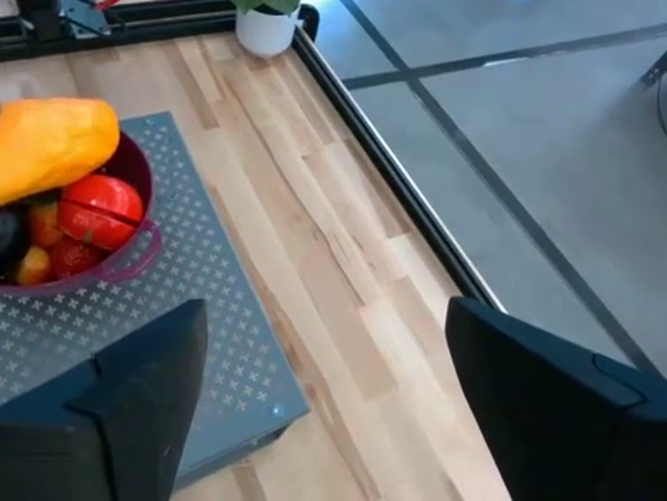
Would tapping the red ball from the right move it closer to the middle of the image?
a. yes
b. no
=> b
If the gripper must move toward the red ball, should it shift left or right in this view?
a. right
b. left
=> b
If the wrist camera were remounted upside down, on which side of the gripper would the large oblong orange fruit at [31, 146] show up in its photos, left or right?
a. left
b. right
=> b
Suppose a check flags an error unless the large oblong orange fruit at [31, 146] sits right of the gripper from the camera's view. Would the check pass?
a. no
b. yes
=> a
